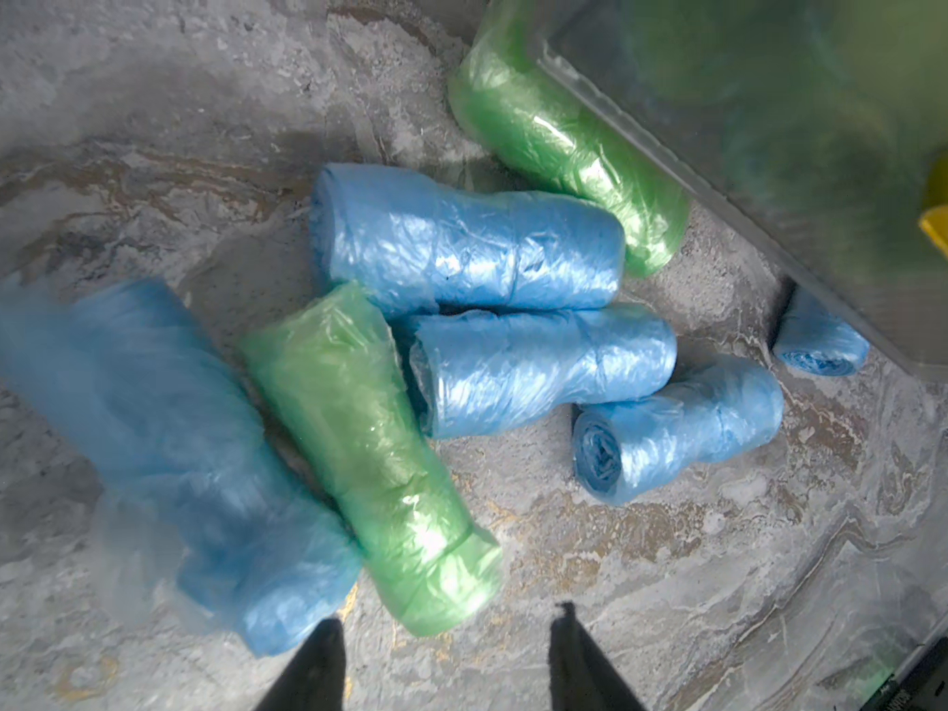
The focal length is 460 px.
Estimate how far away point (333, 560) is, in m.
0.133
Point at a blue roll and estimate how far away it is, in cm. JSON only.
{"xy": [177, 454], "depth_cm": 11.0}
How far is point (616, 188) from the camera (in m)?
0.168
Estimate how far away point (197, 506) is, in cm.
11.3
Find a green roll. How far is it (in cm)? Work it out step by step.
Pixel: (373, 454)
Opposite edges: (297, 313), (474, 614)
Apparent size = √((474 − 297)² + (614 − 313)²) = 349 px
Physical size ≈ 10.5 cm
Distance from the camera = focal length × physical size ÷ apparent size = 460 × 10.5 ÷ 349 = 13.8 cm
